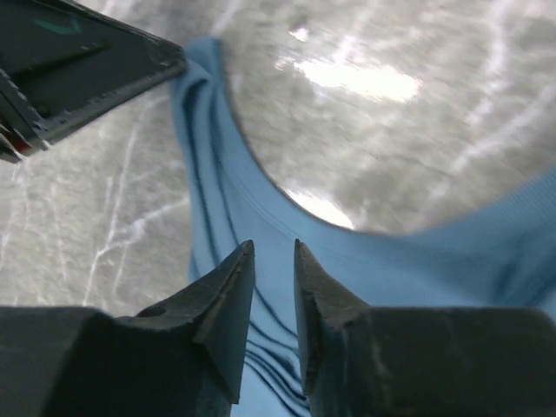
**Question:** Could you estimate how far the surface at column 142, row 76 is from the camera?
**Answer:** It's about 16.3 cm away.

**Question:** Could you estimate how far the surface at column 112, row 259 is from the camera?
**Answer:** It's about 29.3 cm away.

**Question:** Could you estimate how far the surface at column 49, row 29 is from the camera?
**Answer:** It's about 14.2 cm away.

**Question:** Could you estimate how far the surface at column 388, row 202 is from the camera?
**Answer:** It's about 17.6 cm away.

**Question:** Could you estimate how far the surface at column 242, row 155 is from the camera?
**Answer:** It's about 20.8 cm away.

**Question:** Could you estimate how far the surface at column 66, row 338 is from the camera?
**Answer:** It's about 3.2 cm away.

